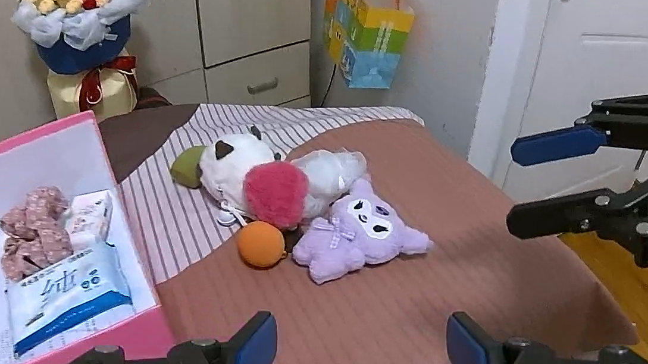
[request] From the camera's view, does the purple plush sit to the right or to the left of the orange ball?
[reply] Right
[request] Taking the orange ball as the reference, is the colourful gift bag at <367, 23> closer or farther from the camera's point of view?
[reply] Farther
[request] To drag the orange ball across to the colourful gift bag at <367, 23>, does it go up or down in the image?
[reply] Up
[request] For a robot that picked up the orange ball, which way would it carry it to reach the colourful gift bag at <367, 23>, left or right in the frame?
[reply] Right
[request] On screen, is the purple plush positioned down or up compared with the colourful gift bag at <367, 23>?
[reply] Down
